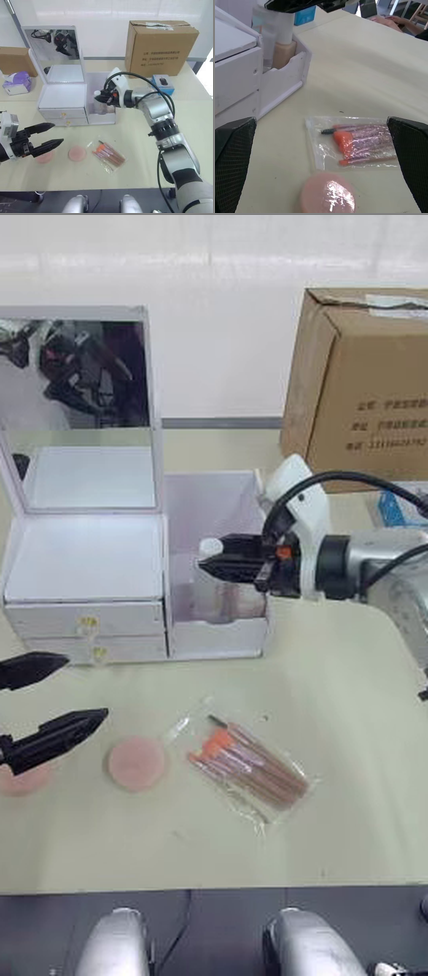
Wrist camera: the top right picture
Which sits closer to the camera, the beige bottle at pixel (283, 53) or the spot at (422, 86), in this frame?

The beige bottle at pixel (283, 53) is in front.

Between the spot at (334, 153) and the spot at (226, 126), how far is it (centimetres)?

18.7 centimetres or so.

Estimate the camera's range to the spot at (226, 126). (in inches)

The spot at (226, 126) sits about 3.1 inches away.

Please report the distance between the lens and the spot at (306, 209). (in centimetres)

Close to 18.9 centimetres.

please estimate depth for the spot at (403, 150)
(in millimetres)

91 millimetres, roughly.

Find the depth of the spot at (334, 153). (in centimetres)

About 25.0 centimetres.

